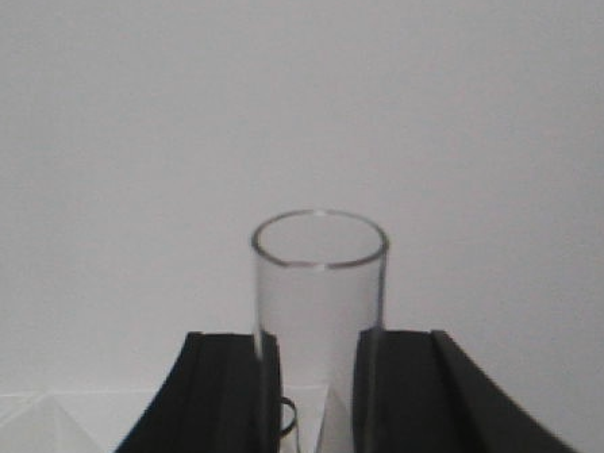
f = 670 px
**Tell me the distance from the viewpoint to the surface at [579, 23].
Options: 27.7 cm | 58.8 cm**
58.8 cm

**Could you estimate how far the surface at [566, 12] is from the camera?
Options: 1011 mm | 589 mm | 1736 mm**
589 mm

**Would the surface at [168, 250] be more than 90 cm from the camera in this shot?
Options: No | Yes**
No

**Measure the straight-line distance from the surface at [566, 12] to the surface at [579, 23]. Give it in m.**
0.014 m

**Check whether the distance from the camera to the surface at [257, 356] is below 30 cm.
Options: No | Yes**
Yes

